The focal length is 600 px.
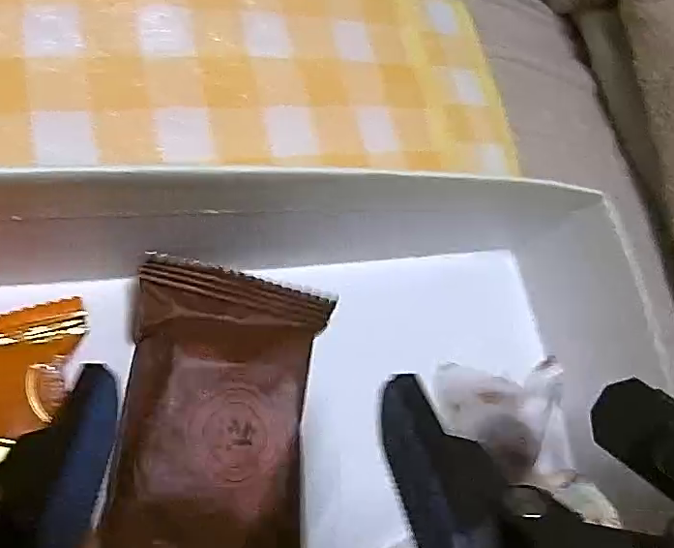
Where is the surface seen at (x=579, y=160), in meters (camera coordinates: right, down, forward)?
(0.128, -0.056, 0.302)

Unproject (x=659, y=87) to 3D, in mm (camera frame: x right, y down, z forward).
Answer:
(213, -113, 347)

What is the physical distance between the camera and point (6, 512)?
7.1cm

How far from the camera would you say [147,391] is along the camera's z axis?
0.122 metres

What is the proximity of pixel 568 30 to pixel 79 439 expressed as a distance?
1.276ft

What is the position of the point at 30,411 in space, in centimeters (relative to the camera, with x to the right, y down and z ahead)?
(-6.1, 2.9, 11.3)

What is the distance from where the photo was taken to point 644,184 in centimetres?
34.7

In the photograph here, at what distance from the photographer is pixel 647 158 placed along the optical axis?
0.356 m

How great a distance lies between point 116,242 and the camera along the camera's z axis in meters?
0.129

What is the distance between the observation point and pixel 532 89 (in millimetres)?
296

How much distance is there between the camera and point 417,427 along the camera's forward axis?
4.13 inches

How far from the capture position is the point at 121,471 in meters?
0.114

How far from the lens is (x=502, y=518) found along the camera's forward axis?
0.081 m

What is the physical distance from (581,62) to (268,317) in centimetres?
31.6

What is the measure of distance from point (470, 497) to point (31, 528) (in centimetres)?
6.2
